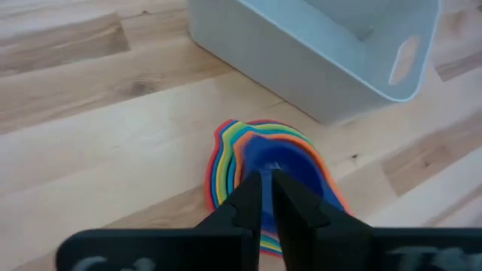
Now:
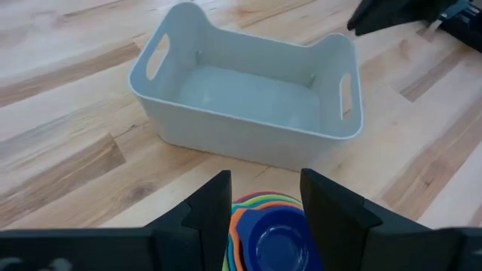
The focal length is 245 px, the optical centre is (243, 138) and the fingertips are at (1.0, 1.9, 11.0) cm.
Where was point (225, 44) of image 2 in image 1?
out of view
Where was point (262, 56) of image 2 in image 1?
out of view
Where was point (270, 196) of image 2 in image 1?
[285, 128]
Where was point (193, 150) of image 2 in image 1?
[217, 59]
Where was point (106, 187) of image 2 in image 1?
[103, 71]
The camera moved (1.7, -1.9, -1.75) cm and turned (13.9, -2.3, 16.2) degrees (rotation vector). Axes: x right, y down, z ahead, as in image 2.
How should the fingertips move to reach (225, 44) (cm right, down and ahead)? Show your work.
Match in image 1: out of view, so can't triangulate
Depth by eye ≈ 29.9 cm
Right of the camera = (x − centre x) × depth ÷ focal length = (225 − 243) × 29.9 ÷ 245 = -2.2 cm
Down from the camera = (y − centre y) × depth ÷ focal length = (44 − 138) × 29.9 ÷ 245 = -11.5 cm
From the fingertips = (right, down, depth) − fingertips = (-2.2, -11.5, 29.9) − (1.0, 1.9, 11.0) = (-3.2, -13.4, 18.9) cm
Between the fingers? no
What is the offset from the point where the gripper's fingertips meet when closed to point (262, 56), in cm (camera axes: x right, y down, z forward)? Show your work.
Match in image 1: out of view, so can't triangulate
Depth by eye ≈ 30.3 cm
Right of the camera = (x − centre x) × depth ÷ focal length = (262 − 243) × 30.3 ÷ 245 = 2.3 cm
Down from the camera = (y − centre y) × depth ÷ focal length = (56 − 138) × 30.3 ÷ 245 = -10.1 cm
From the fingertips = (right, down, depth) − fingertips = (2.3, -10.1, 30.3) − (1.0, 1.9, 11.0) = (1.3, -12.0, 19.3) cm
Between the fingers? no
